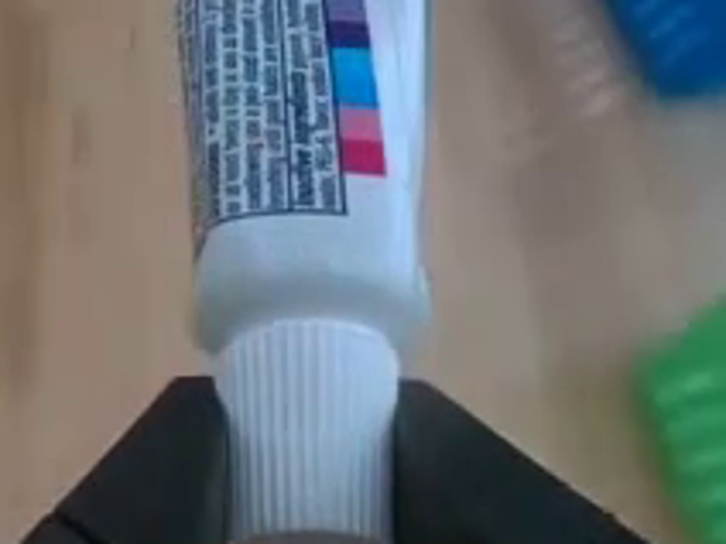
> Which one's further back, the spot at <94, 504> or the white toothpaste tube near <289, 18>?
The white toothpaste tube near <289, 18>
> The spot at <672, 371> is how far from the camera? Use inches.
9.3 inches
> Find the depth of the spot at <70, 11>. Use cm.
19.9 centimeters
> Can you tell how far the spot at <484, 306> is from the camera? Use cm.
23.3 centimeters
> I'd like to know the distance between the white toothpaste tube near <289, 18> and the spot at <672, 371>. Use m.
0.149 meters
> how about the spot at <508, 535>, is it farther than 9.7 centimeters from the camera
No
